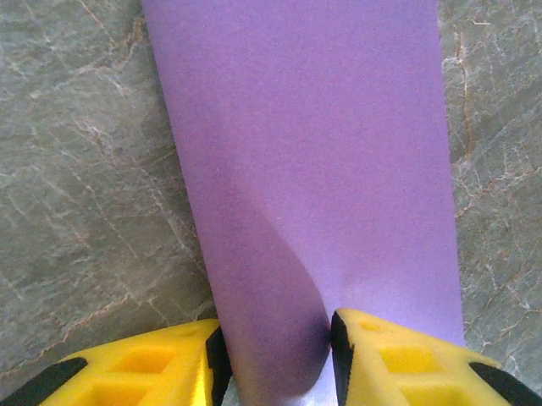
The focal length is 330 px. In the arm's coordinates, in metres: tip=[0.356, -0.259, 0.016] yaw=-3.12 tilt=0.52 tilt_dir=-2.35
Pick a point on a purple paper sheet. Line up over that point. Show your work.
Purple paper sheet: at (306, 105)
Going straight down, the gripper lands at: (271, 326)
Offset right in the picture: about 0.010 m
Offset up in the picture: about 0.061 m
Picture right, in the arm's axes = (cos(yaw), sin(yaw)) = (cos(-3.12), sin(-3.12)) = (-1.000, -0.022)
Picture up, in the arm's axes = (-sin(yaw), cos(yaw)) = (0.022, -1.000)
Move = offset right * picture right + offset up * picture up = 0.010 * (-1.000, -0.022) + 0.061 * (0.022, -1.000) = (-0.009, -0.061) m
New position = tip + move = (0.356, -0.259) + (-0.009, -0.061) = (0.347, -0.320) m
Distance to move = sqrt((-0.009)^2 + (-0.061)^2) = 0.062 m
Lined up to begin with (within 0.02 m)? 0.062 >= 0.02, so no
